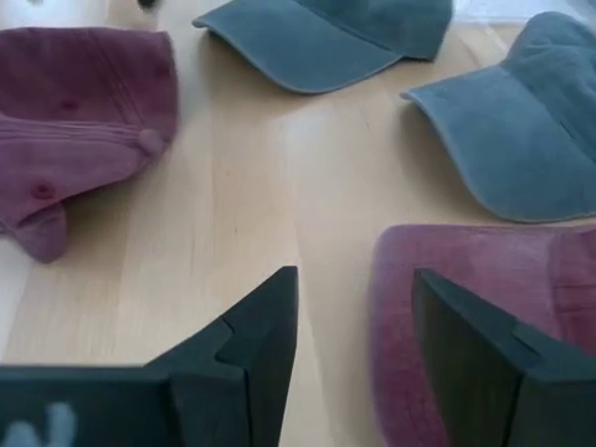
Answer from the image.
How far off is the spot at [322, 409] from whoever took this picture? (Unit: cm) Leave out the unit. 17.8
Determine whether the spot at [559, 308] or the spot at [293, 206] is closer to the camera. spot at [559, 308]
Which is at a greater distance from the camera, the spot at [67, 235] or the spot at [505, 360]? spot at [67, 235]
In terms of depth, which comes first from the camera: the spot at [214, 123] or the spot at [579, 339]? spot at [579, 339]
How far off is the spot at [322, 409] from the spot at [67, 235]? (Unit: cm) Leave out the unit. 16.7
